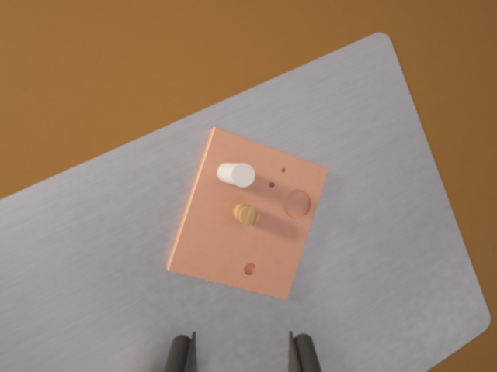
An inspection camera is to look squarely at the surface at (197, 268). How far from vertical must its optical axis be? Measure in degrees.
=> 0
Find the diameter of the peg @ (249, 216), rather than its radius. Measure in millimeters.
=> 17
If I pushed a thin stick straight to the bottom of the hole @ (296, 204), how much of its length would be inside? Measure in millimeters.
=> 3
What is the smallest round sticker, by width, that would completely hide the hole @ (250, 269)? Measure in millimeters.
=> 13
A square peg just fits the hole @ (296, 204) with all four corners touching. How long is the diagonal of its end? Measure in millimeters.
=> 31
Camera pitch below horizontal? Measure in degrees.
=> 75
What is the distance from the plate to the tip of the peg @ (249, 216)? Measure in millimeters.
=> 30
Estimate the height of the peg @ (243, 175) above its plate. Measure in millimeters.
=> 66
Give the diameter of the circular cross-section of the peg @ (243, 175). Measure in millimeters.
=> 19
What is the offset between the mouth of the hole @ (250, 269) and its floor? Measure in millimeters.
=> 6
